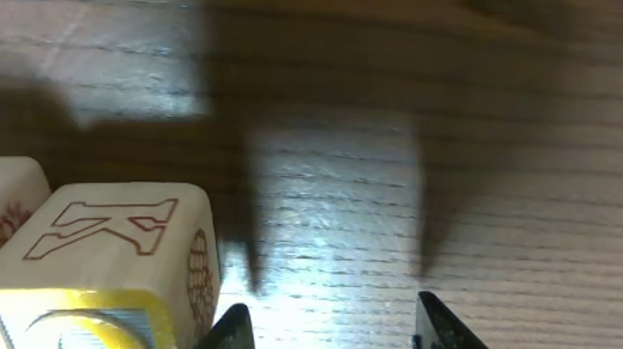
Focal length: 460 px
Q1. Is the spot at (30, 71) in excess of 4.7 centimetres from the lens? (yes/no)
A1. Yes

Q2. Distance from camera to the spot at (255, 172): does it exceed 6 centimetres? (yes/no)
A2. Yes

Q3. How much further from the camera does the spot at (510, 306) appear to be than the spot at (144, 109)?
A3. Approx. 2.4 centimetres

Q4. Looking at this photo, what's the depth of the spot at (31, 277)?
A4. Approx. 6.8 centimetres

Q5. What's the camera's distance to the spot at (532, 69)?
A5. Approx. 8.1 centimetres

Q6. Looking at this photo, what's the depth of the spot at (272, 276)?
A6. Approx. 10.2 centimetres

